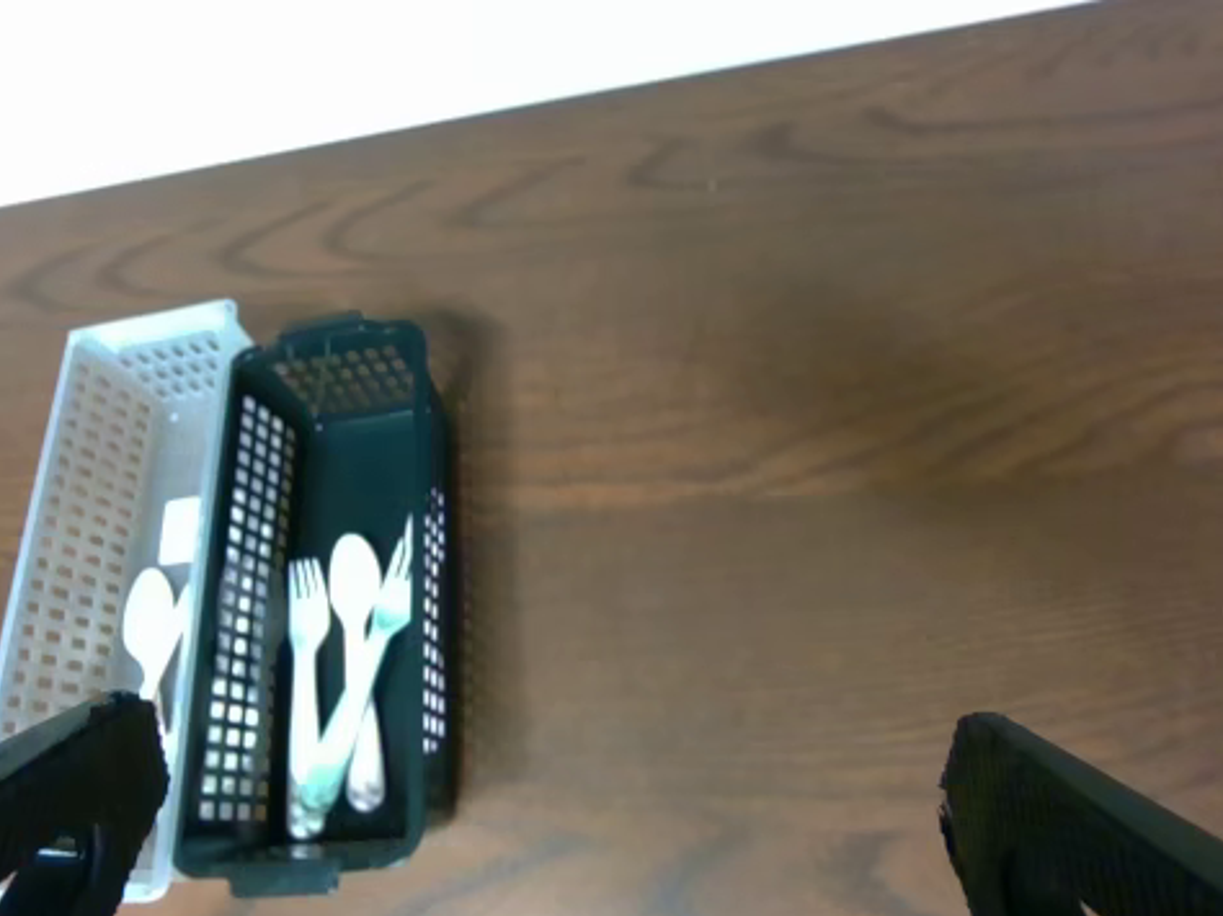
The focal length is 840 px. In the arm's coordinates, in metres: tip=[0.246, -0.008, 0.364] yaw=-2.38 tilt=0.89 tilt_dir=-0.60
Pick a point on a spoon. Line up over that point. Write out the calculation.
Spoon: pixel (357, 579)
Where the gripper would land: (728, 836)
Offset right in the image ≈ -0.211 m
Offset up in the image ≈ 0.143 m
Image right, in the arm's axes = (cos(yaw), sin(yaw)) = (cos(-2.38), sin(-2.38)) = (-0.724, -0.690)
Image up, in the arm's axes = (-sin(yaw), cos(yaw)) = (0.690, -0.724)
Move = offset right * image right + offset up * image up = -0.211 * (-0.724, -0.690) + 0.143 * (0.690, -0.724) = (0.251, 0.042) m
Target = tip + move = (0.246, -0.008) + (0.251, 0.042) = (0.497, 0.034) m
Length of the move = sqrt(0.251^2 + 0.042^2) = 0.254 m
Already lined up (within 0.02 m)? 0.254 >= 0.02, so no
